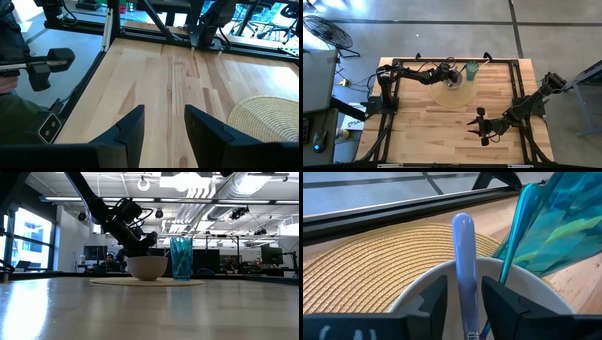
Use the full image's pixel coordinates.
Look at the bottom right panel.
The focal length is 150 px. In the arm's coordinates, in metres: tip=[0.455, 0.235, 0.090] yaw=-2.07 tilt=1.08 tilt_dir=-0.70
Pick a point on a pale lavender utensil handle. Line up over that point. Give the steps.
Pale lavender utensil handle: at (463, 260)
Where the gripper would land: (467, 284)
Error right in the picture ≈ -0.012 m
Error up in the picture ≈ 0.003 m
Picture right, in the arm's axes = (cos(yaw), sin(yaw)) = (cos(-2.07), sin(-2.07)) = (-0.479, -0.878)
Picture up, in the arm's axes = (-sin(yaw), cos(yaw)) = (0.878, -0.479)
Move = error right × picture right + error up × picture up = -0.012 × (-0.479, -0.878) + 0.003 × (0.878, -0.479) = (0.008, 0.009) m
New position = tip + move = (0.455, 0.235) + (0.008, 0.009) = (0.463, 0.244) m
Length of the move = √(0.008² + 0.009²) = 0.012 m
Lined up before moving (within 0.02 m)? 0.012 < 0.02, so yes
